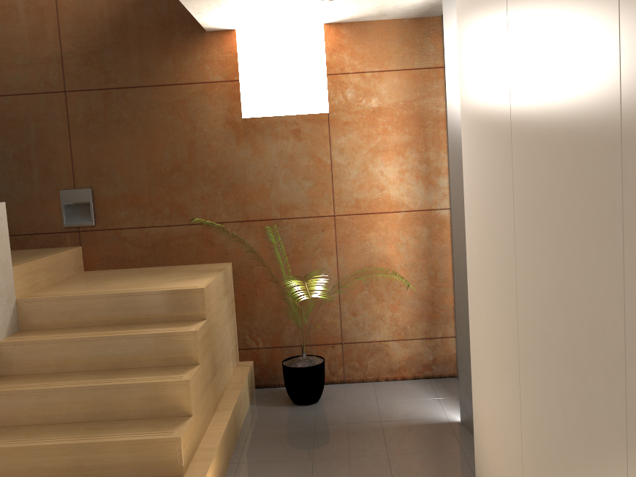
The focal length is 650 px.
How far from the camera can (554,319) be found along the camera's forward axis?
5.87ft

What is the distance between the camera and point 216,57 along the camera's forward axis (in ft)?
14.6

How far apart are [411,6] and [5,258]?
9.30 feet

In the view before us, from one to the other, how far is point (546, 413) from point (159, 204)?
3.28m

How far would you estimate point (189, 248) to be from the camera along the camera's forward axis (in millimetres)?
4583

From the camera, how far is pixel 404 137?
447cm

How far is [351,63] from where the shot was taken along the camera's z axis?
4430 millimetres

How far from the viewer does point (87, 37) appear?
175 inches

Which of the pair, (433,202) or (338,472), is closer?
(338,472)

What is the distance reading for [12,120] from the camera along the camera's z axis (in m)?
4.52

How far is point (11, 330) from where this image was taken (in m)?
3.55

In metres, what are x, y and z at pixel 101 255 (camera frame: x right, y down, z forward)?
(-1.53, 0.12, 4.60)

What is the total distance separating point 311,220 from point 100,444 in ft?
7.06

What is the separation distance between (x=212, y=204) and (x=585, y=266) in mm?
3324

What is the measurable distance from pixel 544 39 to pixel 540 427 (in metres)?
1.14

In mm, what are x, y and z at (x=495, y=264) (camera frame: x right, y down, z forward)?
(663, 96, 2417)

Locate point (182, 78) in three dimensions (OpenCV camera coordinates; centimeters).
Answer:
(-93, -110, 446)

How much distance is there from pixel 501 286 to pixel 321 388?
2203 mm

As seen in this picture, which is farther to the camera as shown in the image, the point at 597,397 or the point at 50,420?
the point at 50,420

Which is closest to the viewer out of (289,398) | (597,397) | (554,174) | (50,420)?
(597,397)

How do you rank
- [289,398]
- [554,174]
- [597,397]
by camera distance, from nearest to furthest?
1. [597,397]
2. [554,174]
3. [289,398]

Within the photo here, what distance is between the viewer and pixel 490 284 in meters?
2.51

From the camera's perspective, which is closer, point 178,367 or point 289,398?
point 178,367
